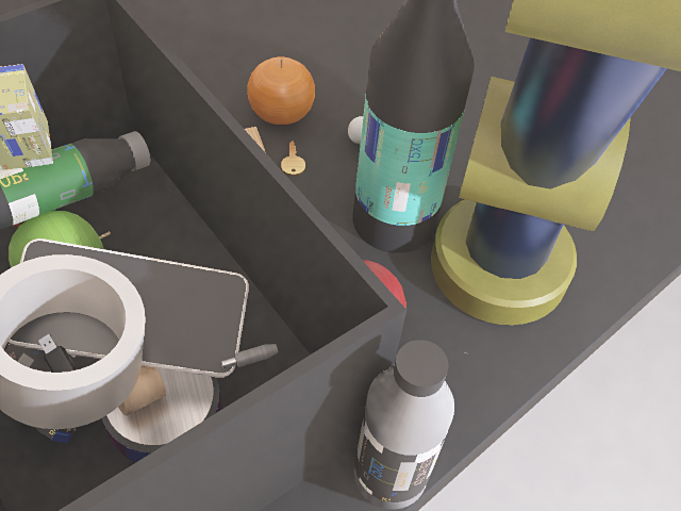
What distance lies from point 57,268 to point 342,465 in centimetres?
24.7

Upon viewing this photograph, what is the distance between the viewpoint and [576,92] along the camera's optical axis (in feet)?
1.337

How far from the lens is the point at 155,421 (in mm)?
570

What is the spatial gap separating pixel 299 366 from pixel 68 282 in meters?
0.176

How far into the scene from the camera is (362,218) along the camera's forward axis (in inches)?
27.66

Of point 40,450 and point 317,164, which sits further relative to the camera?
point 317,164

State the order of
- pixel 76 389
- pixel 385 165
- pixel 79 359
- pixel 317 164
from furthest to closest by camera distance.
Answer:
pixel 317 164 → pixel 385 165 → pixel 79 359 → pixel 76 389

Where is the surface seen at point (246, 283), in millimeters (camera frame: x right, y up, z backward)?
(-68, -21, -588)

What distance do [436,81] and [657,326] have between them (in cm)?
133.7

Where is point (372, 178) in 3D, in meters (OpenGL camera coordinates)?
(0.026, 0.062, -0.652)

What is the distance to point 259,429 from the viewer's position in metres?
0.467

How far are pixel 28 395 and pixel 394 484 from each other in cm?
24.0

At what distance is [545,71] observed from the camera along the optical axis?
1.366ft

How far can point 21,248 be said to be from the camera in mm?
609

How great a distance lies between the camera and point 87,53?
67.8 cm

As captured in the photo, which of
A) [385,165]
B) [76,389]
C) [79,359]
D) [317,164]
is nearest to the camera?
[76,389]

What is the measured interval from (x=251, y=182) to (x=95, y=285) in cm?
12.9

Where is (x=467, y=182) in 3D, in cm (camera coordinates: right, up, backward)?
(9.0, 5.1, -57.1)

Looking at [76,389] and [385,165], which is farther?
[385,165]

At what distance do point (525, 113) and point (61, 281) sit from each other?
31.0 centimetres

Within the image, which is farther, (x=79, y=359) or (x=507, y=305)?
(x=507, y=305)

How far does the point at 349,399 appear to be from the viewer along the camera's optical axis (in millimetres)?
529

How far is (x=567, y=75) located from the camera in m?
0.399
